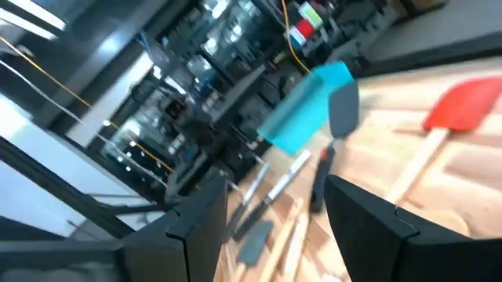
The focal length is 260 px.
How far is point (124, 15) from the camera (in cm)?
312.6
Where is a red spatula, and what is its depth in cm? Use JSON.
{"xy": [464, 105], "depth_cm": 30.2}
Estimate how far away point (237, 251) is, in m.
0.488
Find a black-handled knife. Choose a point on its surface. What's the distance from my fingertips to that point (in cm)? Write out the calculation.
Where the fingertips would meet: pixel (280, 183), depth ≈ 10.9 cm
Black-handled knife: pixel (252, 219), depth ≈ 52.1 cm
Ahead = object depth - fingertip depth = 52.1 - 10.9 = 41.2 cm
Right of the fingertips ≈ -1.9 cm
Down from the fingertips ≈ 14.4 cm
Total distance = sqrt(ahead^2 + right^2 + down^2) = sqrt(41.2^2 + (-1.9)^2 + 14.4^2) = 43.7 cm
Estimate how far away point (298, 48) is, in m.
2.341
